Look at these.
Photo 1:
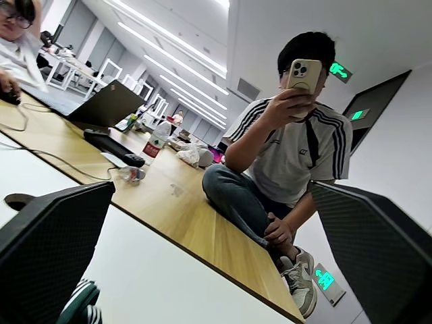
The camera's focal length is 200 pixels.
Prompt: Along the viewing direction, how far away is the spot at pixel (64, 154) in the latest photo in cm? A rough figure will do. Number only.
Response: 48

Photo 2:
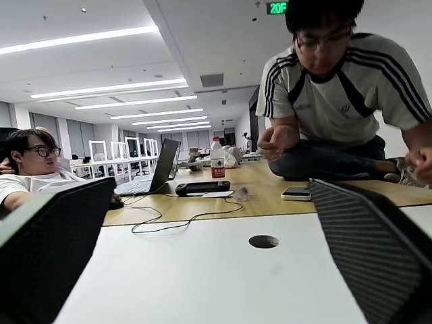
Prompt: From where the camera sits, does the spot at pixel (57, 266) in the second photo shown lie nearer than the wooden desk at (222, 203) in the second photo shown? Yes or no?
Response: Yes.

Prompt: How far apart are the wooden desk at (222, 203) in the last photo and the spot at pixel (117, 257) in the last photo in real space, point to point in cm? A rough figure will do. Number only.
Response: 33

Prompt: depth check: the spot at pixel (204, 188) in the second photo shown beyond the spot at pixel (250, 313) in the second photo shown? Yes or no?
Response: Yes.

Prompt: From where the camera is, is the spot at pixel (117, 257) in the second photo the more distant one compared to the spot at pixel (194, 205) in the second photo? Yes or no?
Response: No.

